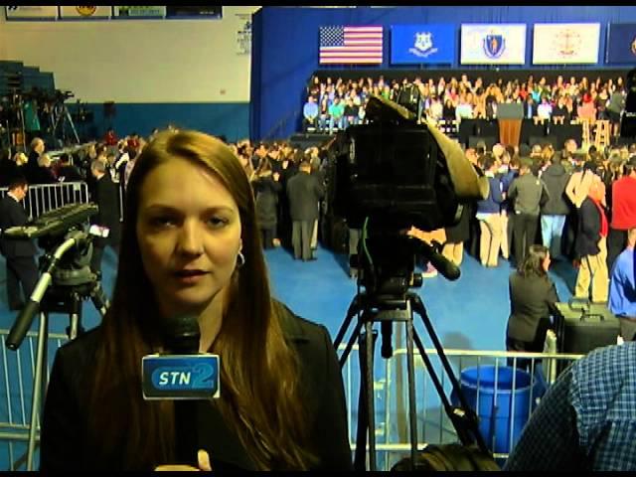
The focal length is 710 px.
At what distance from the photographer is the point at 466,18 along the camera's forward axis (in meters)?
20.4

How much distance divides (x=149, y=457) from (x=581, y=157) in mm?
12415

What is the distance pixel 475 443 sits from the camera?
2.59m

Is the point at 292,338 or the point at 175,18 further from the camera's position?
the point at 175,18

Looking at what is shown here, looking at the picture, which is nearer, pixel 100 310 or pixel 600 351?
pixel 600 351

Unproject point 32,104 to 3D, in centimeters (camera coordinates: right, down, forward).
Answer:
(-700, -327, 1748)

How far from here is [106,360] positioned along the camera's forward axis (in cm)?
146

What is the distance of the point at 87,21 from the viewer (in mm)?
21438

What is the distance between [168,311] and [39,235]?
808mm

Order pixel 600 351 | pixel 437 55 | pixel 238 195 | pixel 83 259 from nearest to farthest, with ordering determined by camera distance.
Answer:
pixel 600 351, pixel 238 195, pixel 83 259, pixel 437 55

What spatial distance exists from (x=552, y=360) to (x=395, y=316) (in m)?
1.41

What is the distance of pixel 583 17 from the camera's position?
65.3ft

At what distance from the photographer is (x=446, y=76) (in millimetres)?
20000

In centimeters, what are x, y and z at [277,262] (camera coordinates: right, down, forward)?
(-58, 35, 1030)

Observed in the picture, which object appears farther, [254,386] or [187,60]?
[187,60]

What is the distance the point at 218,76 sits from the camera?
69.5 feet

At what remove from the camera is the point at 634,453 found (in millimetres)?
1033

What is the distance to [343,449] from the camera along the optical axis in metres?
1.55

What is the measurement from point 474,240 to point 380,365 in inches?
207

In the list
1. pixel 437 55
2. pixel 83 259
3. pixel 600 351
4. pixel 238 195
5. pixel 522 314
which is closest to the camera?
pixel 600 351

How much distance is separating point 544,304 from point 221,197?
14.0 ft

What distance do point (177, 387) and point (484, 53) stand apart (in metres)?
20.5

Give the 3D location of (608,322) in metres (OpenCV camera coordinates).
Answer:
(1.52, 0.44, 3.74)
